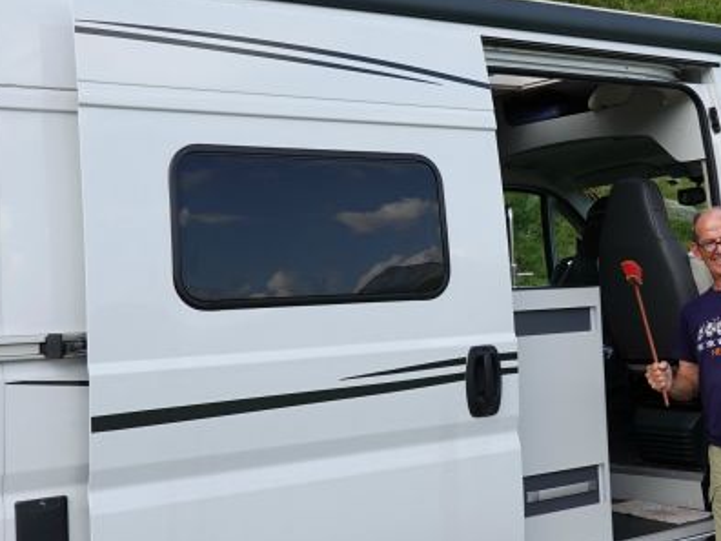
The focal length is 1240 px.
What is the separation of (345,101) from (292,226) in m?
0.52

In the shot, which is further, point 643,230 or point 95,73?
point 643,230

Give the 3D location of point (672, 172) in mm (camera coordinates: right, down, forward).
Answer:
(1698, -531, 6576)

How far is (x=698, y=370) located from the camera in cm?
527

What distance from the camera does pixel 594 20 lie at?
5404mm

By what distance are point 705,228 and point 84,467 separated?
264 cm

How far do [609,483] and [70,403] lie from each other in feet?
9.10

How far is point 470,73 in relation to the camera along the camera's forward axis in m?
4.93

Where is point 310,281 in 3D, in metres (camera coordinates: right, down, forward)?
(-0.17, 0.03, 4.35)

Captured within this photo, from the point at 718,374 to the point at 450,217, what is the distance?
54.2 inches

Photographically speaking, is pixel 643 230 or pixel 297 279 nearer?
pixel 297 279

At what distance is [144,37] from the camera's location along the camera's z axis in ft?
13.4

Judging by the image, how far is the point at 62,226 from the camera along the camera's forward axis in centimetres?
395

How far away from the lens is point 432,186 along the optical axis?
185 inches

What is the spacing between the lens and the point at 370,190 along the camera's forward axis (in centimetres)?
454

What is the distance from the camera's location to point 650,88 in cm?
623

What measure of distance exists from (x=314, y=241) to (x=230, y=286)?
1.21 feet

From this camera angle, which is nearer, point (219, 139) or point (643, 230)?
point (219, 139)

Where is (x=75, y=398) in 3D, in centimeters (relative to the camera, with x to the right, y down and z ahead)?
(-85, 37, 393)

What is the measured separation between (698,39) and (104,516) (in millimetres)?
3573

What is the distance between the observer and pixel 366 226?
449 cm
